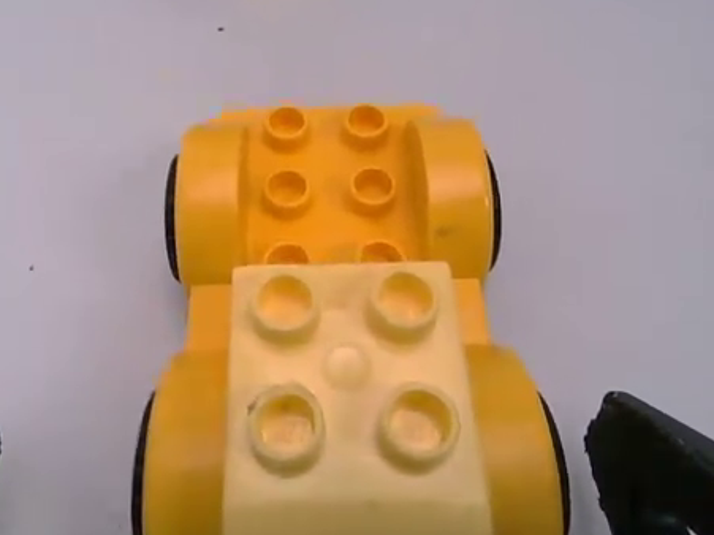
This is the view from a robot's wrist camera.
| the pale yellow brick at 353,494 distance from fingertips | 2.3 centimeters |
